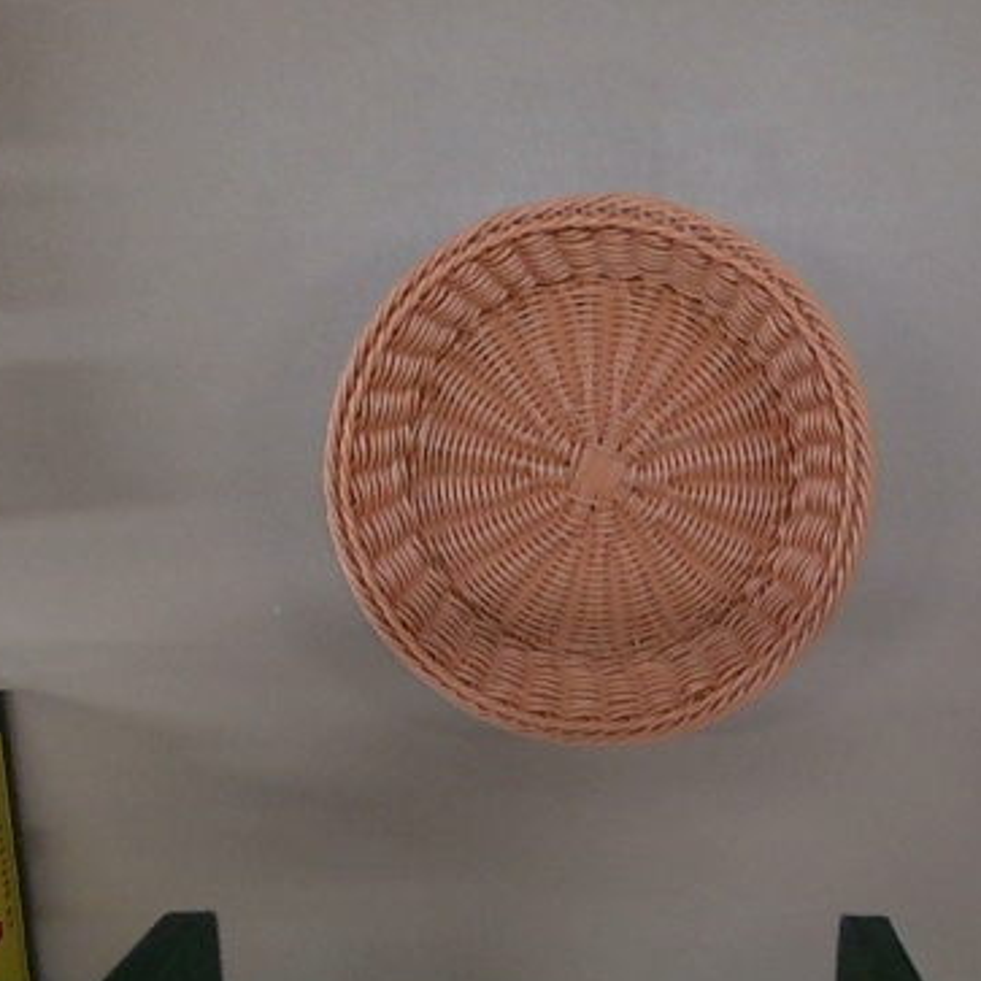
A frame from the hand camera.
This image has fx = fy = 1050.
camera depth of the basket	59.9cm.
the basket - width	28.8cm.
